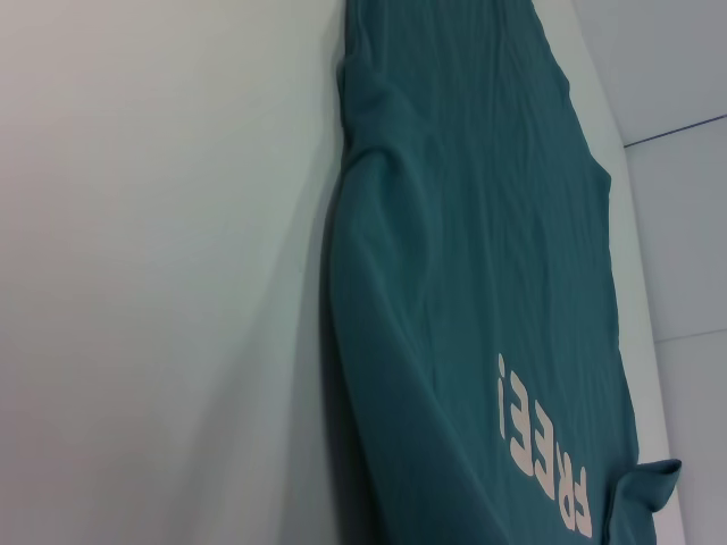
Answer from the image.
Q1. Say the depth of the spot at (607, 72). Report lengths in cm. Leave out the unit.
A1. 109.7

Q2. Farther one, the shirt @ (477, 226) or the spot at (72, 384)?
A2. shirt @ (477, 226)

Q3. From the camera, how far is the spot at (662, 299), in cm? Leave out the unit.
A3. 104.9

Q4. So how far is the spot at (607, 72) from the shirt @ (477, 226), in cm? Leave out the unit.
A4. 82.4

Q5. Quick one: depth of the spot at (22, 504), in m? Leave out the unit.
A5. 0.128

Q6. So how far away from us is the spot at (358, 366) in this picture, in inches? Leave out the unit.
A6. 8.9

